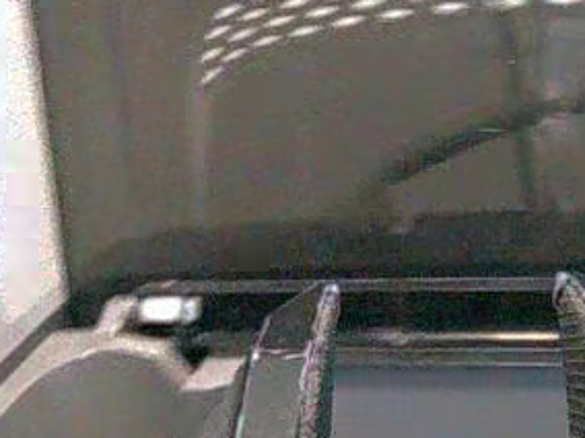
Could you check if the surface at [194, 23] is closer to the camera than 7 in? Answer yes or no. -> no
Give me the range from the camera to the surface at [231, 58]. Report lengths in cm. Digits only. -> 39.3
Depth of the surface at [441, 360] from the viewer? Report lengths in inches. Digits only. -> 15.1
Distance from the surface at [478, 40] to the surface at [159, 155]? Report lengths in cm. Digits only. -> 16.2
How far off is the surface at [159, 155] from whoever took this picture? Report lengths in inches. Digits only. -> 16.3
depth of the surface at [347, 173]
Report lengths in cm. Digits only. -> 39.6
